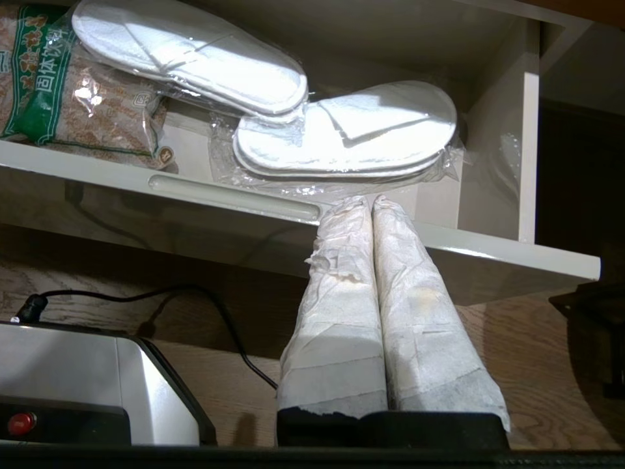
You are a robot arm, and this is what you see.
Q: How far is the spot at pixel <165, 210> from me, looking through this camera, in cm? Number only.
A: 33.5
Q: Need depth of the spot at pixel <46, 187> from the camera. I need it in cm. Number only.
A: 32.8
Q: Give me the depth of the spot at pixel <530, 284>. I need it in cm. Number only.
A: 35.4
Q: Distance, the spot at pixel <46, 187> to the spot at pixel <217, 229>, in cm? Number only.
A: 12.7
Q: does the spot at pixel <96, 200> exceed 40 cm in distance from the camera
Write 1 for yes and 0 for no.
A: 0
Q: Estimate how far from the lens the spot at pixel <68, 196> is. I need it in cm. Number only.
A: 34.0
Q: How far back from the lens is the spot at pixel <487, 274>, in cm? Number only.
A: 34.9
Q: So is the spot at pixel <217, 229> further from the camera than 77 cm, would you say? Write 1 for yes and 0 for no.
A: 0
